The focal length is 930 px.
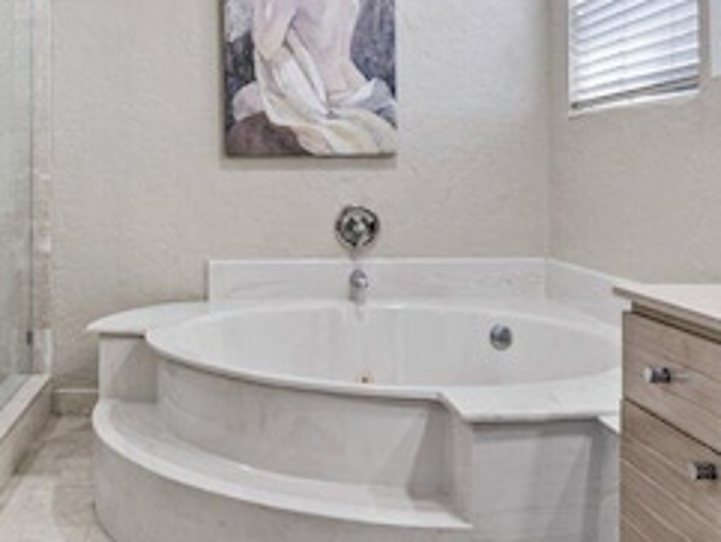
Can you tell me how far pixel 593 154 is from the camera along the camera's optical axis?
3308 millimetres

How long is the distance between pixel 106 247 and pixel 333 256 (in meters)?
0.92

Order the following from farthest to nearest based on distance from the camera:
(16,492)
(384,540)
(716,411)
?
(16,492) → (384,540) → (716,411)

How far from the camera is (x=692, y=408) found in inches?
60.1

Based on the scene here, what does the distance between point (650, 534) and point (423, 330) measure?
1.81 meters

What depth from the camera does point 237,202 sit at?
374 cm

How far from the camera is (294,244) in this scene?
3.76m

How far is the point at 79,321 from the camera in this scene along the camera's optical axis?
3.80m

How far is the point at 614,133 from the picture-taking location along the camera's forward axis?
3.12m

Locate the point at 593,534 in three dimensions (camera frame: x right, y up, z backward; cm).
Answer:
(53, -59, -225)

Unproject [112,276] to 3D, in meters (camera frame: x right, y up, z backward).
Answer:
(-1.01, -0.01, -3.77)

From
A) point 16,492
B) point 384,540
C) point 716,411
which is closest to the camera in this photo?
point 716,411

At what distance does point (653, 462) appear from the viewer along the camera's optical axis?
5.50 feet

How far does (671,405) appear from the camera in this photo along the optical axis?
1.59m

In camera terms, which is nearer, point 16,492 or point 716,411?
point 716,411

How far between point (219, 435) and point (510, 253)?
1.62m

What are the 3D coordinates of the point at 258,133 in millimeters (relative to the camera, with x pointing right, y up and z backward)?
(-410, 560, -3660)

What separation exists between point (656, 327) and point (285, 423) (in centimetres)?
119

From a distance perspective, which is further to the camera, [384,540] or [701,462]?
[384,540]

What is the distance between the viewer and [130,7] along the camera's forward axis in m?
3.61

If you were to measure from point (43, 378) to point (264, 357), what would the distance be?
992 mm

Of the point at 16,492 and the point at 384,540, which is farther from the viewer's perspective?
the point at 16,492

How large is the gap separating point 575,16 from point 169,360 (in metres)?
1.94
